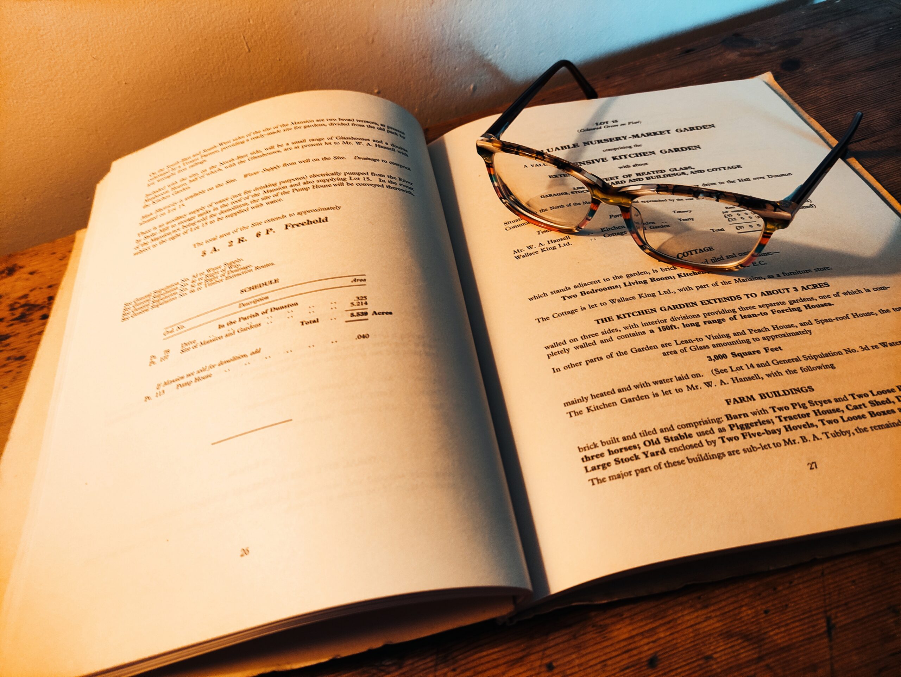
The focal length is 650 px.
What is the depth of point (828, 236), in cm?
26.2
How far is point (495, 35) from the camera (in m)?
0.375
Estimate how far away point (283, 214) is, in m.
0.263
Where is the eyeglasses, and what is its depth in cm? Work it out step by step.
Location: (641, 206)
Endpoints: (478, 152), (787, 225)
Size in the image = √((787 − 478)² + (225 − 152)²) = 318 px
True size ≈ 13.1 cm
Distance = focal length × true size / size in the image = 650 × 13.1 / 318 = 26.8 cm
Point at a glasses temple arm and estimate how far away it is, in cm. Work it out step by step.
Location: (534, 90)
Endpoints: (485, 132), (578, 71)
Size in the image = √((578 − 485)² + (132 − 71)²) = 111 px
True size ≈ 5.3 cm
Distance = focal length × true size / size in the image = 650 × 5.3 / 111 = 31.0 cm
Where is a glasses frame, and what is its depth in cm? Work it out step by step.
Location: (630, 193)
Endpoints: (478, 152), (795, 212)
Size in the image = √((795 − 478)² + (212 − 152)²) = 323 px
True size ≈ 13.1 cm
Distance = focal length × true size / size in the image = 650 × 13.1 / 323 = 26.4 cm
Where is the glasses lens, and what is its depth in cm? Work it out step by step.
Location: (697, 229)
Endpoints: (631, 217), (758, 240)
Size in the image = √((758 − 631)² + (240 − 217)²) = 129 px
True size ≈ 5.3 cm
Distance = focal length × true size / size in the image = 650 × 5.3 / 129 = 26.7 cm
